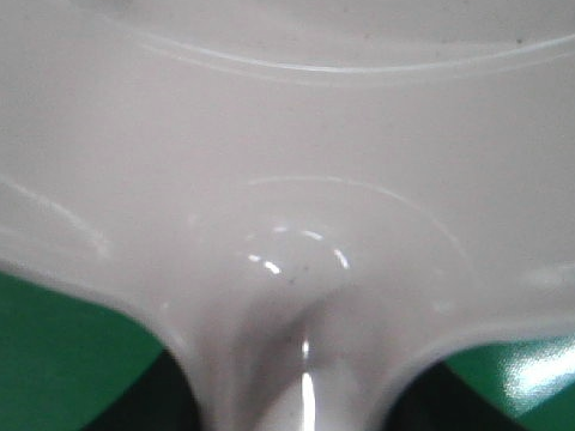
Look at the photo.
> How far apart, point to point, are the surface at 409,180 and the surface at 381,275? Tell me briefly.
Around 0.8 inches, point to point.
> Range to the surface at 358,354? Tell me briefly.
Maybe 3.9 inches.
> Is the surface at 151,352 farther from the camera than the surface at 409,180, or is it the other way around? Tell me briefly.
The surface at 151,352, by depth.
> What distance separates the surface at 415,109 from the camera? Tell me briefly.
Roughly 4.6 inches.
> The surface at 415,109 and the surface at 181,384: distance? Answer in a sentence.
My estimate is 2.7 inches.
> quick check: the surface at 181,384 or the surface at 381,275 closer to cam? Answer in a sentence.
It looks like the surface at 181,384 is nearer.
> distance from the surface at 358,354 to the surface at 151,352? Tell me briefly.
Estimated: 5.4 inches.
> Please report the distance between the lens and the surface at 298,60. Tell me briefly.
Approximately 4.7 inches.
